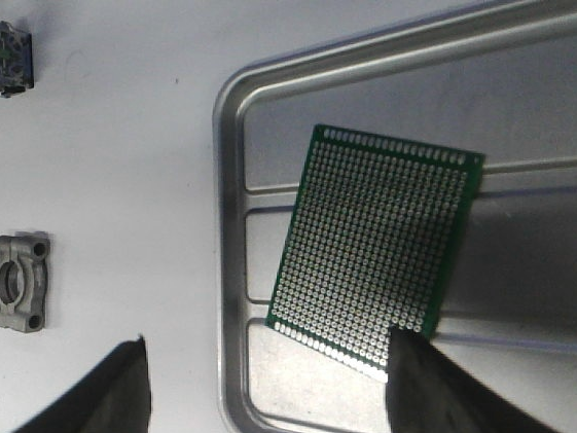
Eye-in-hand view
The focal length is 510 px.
Q1. Scanning this image left to right, as in English, would you reach the shallow silver-grey metal tray at (490, 79) before or after the centre?
A1. after

Q2. Does moving the shallow silver-grey metal tray at (490, 79) to the image centre require decreasing its x-coordinate?
A2. yes

